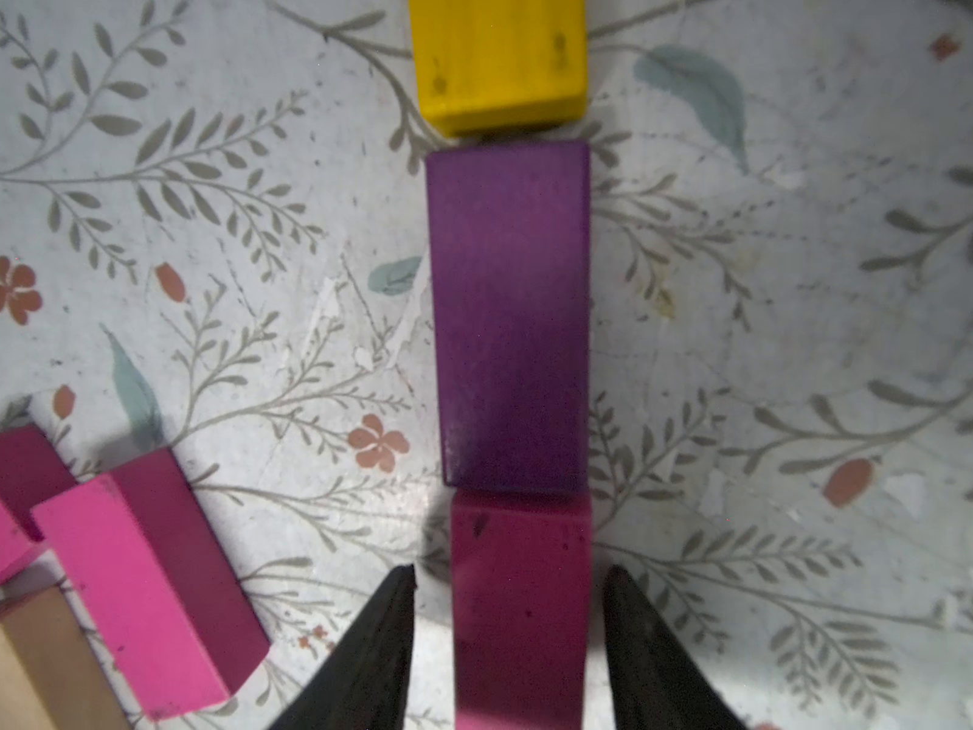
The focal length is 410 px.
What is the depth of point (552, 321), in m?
0.072
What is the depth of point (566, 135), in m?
0.079
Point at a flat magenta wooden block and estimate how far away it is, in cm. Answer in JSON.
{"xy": [522, 600], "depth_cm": 8.2}
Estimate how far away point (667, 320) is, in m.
0.083
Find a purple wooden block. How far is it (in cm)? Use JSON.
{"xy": [509, 316], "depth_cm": 7.3}
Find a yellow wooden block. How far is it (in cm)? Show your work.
Position in the image: (500, 63)
Edges: (415, 69), (587, 65)
Span in the image = √((587 − 415)² + (69 − 65)²) = 172 px
Physical span ≈ 2.8 cm
Depth = focal length × physical span ÷ span in the image = 410 × 2.8 ÷ 172 = 6.7 cm
